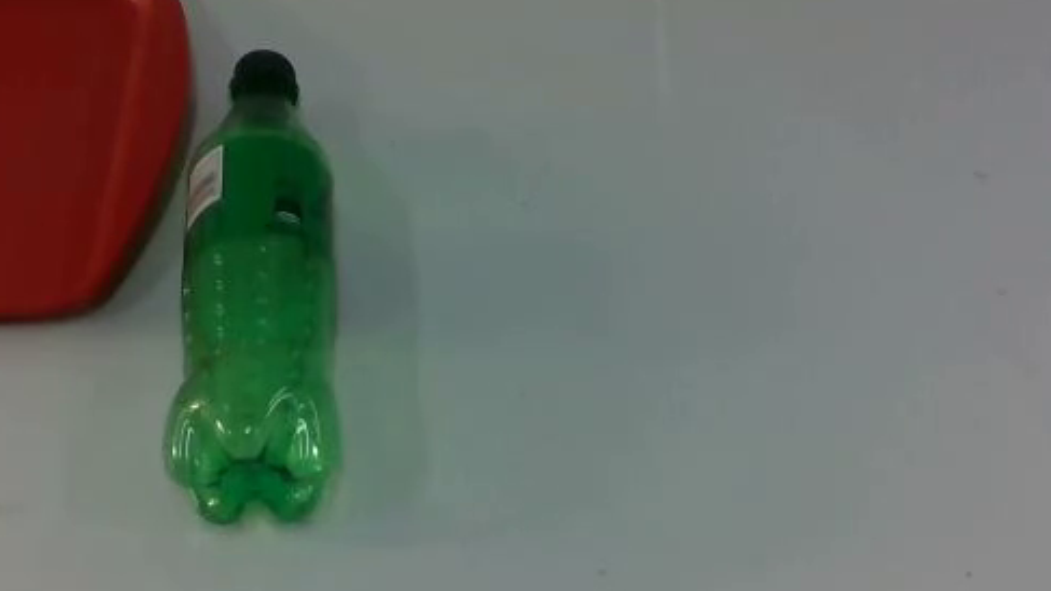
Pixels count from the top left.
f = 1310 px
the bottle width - 57 millimetres
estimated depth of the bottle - 450 millimetres
